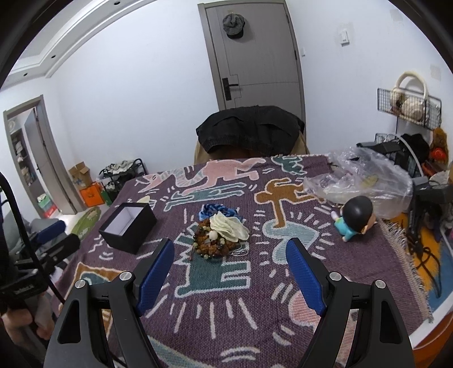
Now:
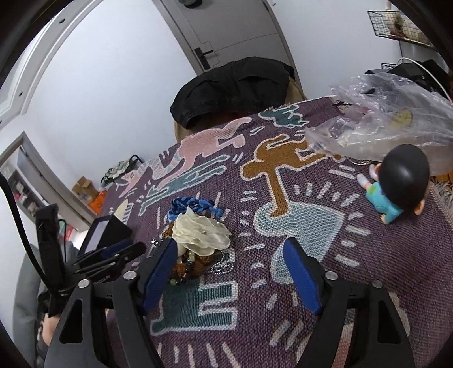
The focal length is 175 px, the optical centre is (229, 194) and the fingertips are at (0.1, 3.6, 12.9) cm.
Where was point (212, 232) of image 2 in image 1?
[237, 229]
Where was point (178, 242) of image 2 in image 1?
[215, 230]
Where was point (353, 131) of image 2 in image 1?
[334, 185]
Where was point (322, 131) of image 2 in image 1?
[315, 181]
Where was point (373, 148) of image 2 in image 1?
[344, 197]
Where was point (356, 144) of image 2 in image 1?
[333, 193]
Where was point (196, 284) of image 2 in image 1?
[220, 261]
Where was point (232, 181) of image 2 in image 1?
[248, 202]
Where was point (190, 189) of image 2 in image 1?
[214, 201]
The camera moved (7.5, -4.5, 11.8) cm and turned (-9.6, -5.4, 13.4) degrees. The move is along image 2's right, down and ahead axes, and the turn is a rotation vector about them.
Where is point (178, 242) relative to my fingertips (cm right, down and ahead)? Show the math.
In image 1: (215, 230)
Lens distortion: small
With the camera's turn undone = (215, 230) rotated by (9.6, 5.4, -13.4) degrees = (237, 201)
Parallax in x = 237 - 178 = 59 px
Pixels from centre = 237 - 229 = 8 px
Depth = (focal length * move right - pixels from centre * move ahead) / parallax = (175 * 7.5 - 8 * 11.8) / 59 = (1312.5 - 94.4) / 59 = 1218.1 / 59 = 20.6 cm
Right of the camera: about -6.4 cm
Down from the camera: about 6.0 cm
Offset = (right, down, depth) - fingertips = (-6.4, 6.0, 20.6) - (0.1, 3.6, 12.9) = (-6.5, 2.4, 7.7) cm
Between the fingers? no
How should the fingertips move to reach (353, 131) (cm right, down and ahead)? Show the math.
In image 1: (334, 185)
Lens distortion: too large to triangulate
Depth: about 16.3 cm
Right of the camera: about 15.2 cm
Down from the camera: about -7.7 cm
Offset = (right, down, depth) - fingertips = (15.2, -7.7, 16.3) - (0.1, 3.6, 12.9) = (15.1, -11.3, 3.4) cm
Between the fingers? no
